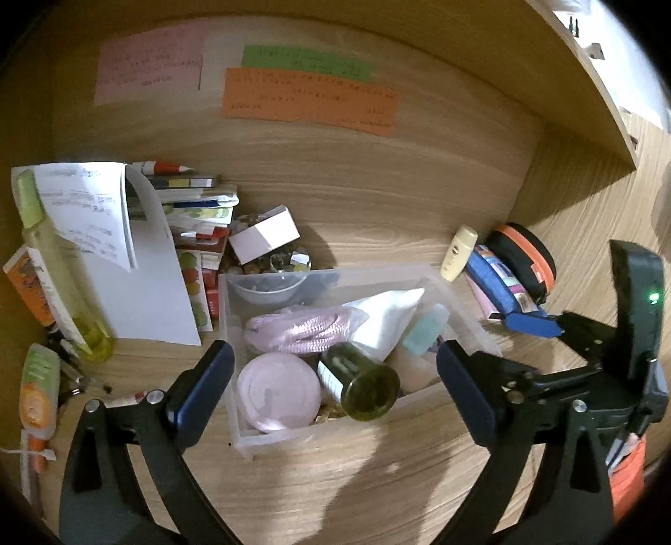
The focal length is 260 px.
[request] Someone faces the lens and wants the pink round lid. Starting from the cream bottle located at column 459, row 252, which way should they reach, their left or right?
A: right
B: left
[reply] A
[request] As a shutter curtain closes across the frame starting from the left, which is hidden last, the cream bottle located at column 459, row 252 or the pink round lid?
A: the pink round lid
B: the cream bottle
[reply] B
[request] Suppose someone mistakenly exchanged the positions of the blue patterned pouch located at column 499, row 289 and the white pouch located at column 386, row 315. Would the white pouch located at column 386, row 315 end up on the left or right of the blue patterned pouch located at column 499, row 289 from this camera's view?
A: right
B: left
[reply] A
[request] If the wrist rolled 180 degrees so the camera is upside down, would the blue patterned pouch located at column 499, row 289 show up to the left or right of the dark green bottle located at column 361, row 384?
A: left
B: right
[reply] A
